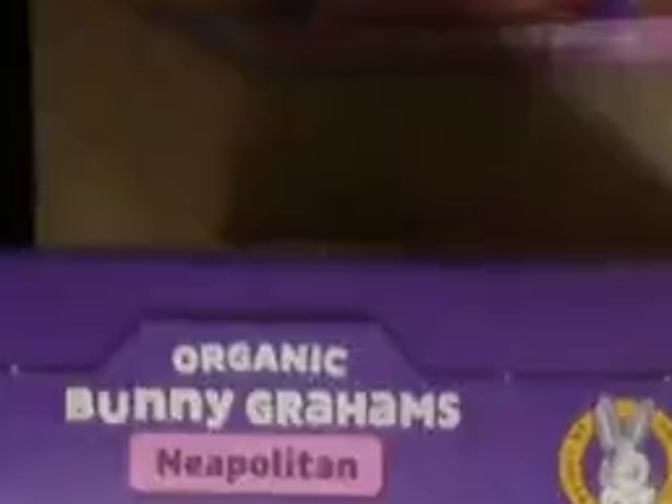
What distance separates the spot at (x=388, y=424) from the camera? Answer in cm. Approximately 19.2 centimetres.
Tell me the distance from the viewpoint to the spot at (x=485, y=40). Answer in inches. Approximately 12.9 inches.
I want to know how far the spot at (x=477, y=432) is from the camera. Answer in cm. Approximately 19.0 centimetres.
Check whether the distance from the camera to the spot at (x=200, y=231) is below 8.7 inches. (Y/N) N.
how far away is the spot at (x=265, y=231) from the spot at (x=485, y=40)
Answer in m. Approximately 0.099 metres.
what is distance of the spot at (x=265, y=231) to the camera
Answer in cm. Approximately 40.5 centimetres.
